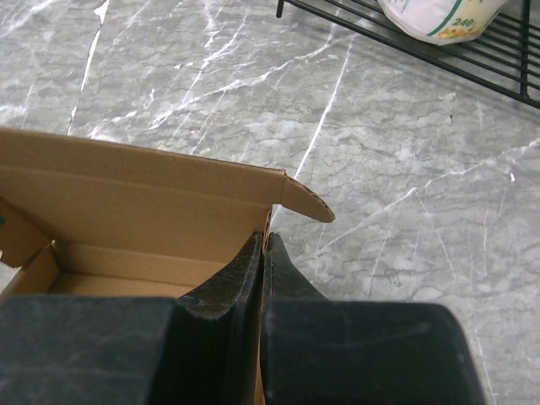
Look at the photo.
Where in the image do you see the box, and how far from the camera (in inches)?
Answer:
(143, 198), 5.4 inches
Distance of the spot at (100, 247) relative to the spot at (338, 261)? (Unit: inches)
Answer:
5.7
